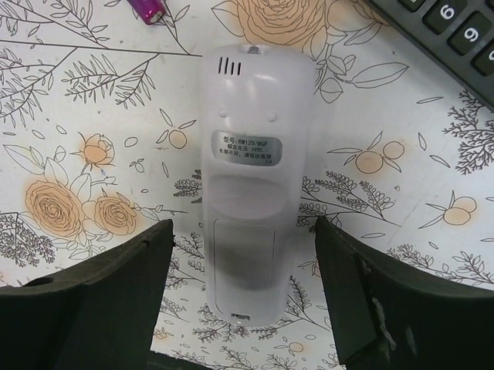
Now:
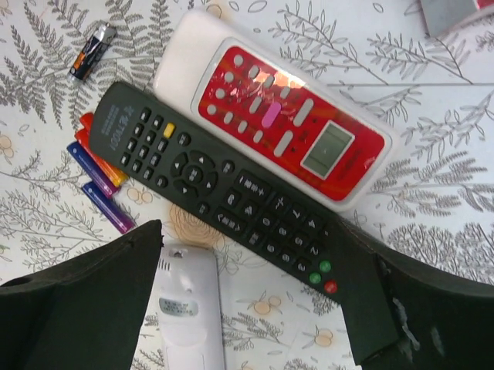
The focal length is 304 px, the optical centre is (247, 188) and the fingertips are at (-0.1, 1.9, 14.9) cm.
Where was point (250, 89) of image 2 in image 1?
out of view
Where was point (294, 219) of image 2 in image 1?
out of view
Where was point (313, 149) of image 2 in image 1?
out of view
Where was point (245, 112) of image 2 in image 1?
out of view
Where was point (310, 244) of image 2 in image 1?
out of view
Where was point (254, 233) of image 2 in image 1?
out of view
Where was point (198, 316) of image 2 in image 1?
[280, 166]
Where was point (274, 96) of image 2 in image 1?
out of view
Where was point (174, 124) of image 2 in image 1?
out of view
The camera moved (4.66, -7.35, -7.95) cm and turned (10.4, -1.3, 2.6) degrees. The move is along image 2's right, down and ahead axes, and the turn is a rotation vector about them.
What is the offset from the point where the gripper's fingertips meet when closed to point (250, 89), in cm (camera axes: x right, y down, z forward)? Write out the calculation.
In image 1: out of view, so can't triangulate
Estimated depth ≈ 15.7 cm
Right of the camera = (x − centre x) × depth / focal length = (250 − 247) × 15.7 / 304 = 0.2 cm
Down from the camera = (y − centre y) × depth / focal length = (89 − 188) × 15.7 / 304 = -5.1 cm
Offset = (right, down, depth) − fingertips = (0.2, -5.1, 15.7) − (-0.1, 1.9, 14.9) = (0.3, -7.0, 0.8) cm
Would the fingertips close on that exact spot? no
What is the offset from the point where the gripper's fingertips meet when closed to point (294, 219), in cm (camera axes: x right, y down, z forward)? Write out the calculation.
In image 1: out of view, so can't triangulate
Estimated depth ≈ 16.9 cm
Right of the camera = (x − centre x) × depth / focal length = (294 − 247) × 16.9 / 304 = 2.6 cm
Down from the camera = (y − centre y) × depth / focal length = (219 − 188) × 16.9 / 304 = 1.7 cm
Offset = (right, down, depth) − fingertips = (2.6, 1.7, 16.9) − (-0.1, 1.9, 14.9) = (2.7, -0.2, 2.0) cm
Would the fingertips close on that exact spot? maybe
